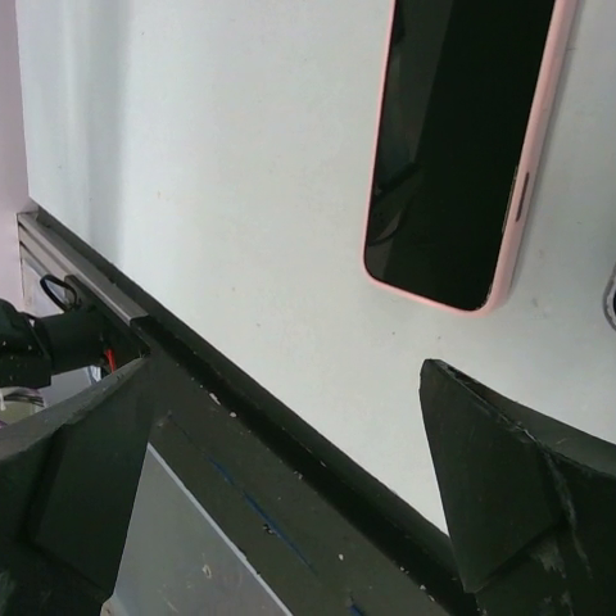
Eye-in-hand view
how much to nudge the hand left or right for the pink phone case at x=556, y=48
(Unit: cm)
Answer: right: 9.4
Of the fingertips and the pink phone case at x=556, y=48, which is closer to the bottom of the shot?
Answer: the fingertips
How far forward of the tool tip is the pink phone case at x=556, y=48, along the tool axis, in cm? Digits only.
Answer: 10.0
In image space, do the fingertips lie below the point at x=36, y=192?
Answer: yes
